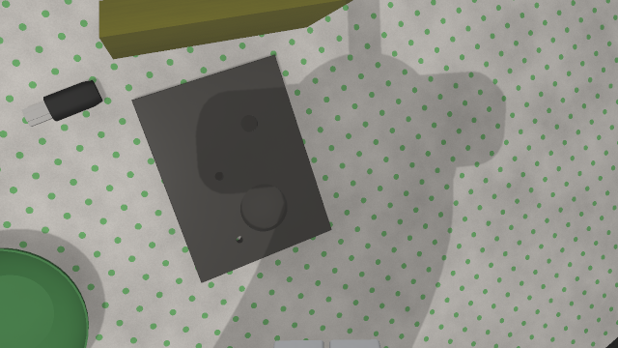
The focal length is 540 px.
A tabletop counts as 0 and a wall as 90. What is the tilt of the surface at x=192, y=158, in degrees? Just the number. 0
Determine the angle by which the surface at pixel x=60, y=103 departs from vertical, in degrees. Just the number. 90
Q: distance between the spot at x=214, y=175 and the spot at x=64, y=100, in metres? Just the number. 0.11
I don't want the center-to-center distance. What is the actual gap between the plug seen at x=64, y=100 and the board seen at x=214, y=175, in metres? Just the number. 0.02
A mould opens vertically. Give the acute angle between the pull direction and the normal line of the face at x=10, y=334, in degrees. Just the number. 0
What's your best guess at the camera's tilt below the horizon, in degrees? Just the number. 73
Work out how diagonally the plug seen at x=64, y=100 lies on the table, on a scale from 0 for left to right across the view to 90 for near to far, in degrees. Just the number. 23
